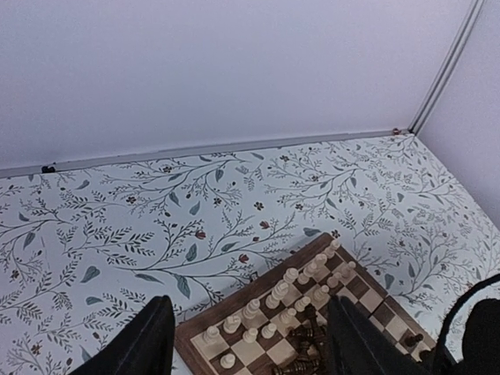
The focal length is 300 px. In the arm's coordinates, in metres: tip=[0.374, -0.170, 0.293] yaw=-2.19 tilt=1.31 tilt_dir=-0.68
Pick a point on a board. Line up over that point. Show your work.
Board: pixel (257, 357)
Going straight down, the gripper lands: below the image
Offset right in the image ≈ 0.065 m
Offset up in the image ≈ 0.038 m
Image right, in the arm's axes = (cos(yaw), sin(yaw)) = (cos(-2.19), sin(-2.19)) = (-0.580, -0.814)
Image up, in the arm's axes = (-sin(yaw), cos(yaw)) = (0.814, -0.580)
Move = offset right × image right + offset up × image up = 0.065 × (-0.580, -0.814) + 0.038 × (0.814, -0.580) = (-0.007, -0.075) m
Target = tip + move = (0.374, -0.170) + (-0.007, -0.075) = (0.367, -0.245) m
Distance to move = √((-0.007)² + (-0.075)²) = 0.075 m
Already lined up (within 0.02 m)? 0.075 ≥ 0.02, so no
